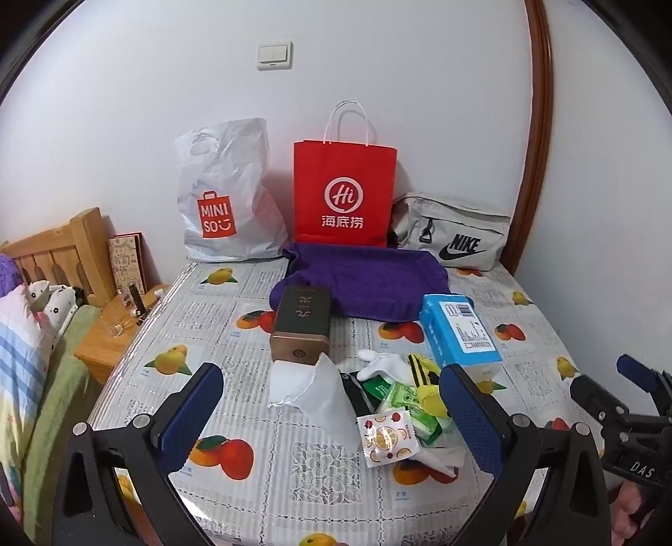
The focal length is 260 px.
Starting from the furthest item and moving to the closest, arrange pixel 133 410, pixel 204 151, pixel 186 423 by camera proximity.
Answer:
pixel 204 151 → pixel 133 410 → pixel 186 423

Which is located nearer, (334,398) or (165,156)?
(334,398)

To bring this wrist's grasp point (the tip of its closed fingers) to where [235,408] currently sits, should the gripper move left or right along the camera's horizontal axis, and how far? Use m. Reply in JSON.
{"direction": "left", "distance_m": 0.125}

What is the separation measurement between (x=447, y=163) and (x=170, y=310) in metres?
0.784

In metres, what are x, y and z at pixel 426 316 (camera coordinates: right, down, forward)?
(0.162, 0.042, 0.422)

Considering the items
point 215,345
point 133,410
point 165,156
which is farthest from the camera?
point 165,156

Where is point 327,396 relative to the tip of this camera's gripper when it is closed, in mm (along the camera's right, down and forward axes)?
(-4, 82, 143)

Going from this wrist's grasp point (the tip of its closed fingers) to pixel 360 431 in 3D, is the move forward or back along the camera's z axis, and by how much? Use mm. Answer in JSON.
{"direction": "forward", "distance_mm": 139}

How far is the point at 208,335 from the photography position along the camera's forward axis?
396 mm

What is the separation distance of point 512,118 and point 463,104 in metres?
0.189

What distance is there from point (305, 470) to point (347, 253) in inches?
18.74

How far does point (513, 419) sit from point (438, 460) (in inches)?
9.30

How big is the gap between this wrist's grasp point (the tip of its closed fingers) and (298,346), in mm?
215

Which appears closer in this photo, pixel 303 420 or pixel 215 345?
pixel 303 420

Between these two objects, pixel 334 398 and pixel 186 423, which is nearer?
pixel 186 423

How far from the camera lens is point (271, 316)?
444 millimetres

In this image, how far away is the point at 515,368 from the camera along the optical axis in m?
0.364

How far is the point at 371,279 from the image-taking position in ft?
1.831

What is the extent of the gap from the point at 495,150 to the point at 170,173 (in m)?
0.981

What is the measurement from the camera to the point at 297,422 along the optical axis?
291 mm

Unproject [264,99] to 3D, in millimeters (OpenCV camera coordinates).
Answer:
(-172, -495, 510)

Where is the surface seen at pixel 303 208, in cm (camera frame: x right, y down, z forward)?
(-6.8, -19.4, 57.8)

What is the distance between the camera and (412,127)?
56.4 centimetres

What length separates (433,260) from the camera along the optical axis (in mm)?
574

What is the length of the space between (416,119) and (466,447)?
72.7cm

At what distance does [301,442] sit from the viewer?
270 mm

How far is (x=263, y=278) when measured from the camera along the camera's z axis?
21.37 inches
